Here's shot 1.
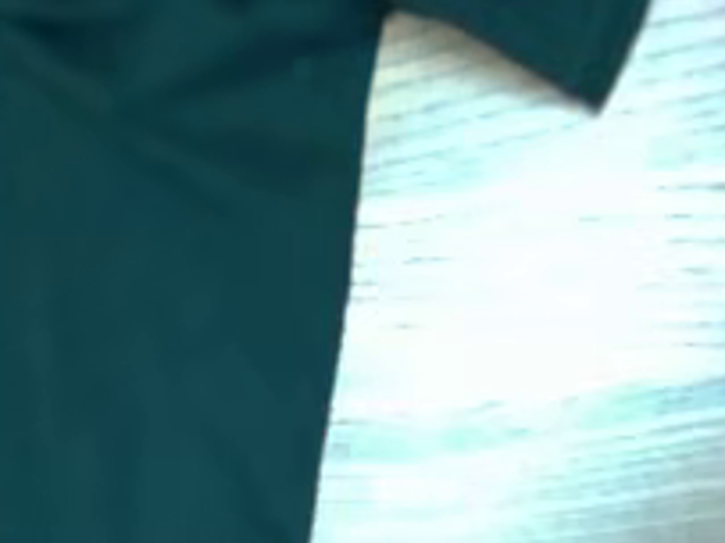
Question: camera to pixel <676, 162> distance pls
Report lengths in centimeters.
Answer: 40.1

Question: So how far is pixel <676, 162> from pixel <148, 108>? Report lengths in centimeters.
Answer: 18.7

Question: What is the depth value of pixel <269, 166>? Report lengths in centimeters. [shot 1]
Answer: 42.4

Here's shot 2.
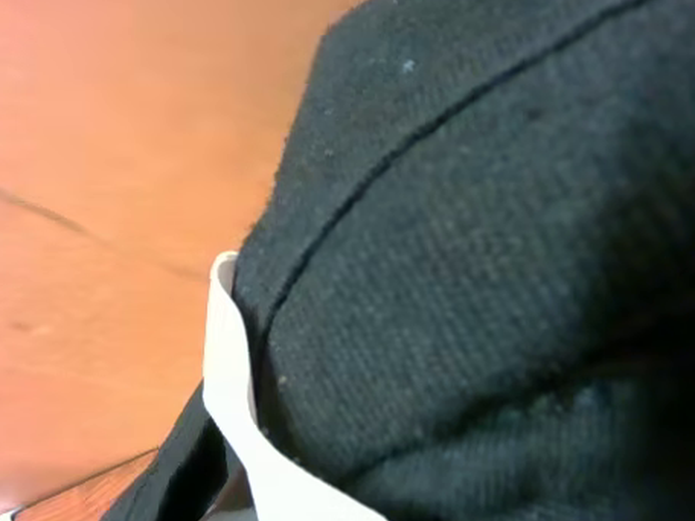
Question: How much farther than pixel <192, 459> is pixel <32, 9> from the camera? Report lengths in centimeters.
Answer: 9.2

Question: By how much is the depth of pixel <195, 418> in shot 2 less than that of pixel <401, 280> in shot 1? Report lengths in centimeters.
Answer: 32.6

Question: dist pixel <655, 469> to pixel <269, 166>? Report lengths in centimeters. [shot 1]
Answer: 16.9

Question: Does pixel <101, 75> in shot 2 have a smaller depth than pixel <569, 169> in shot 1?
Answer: Yes

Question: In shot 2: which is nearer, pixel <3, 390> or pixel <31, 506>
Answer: pixel <3, 390>

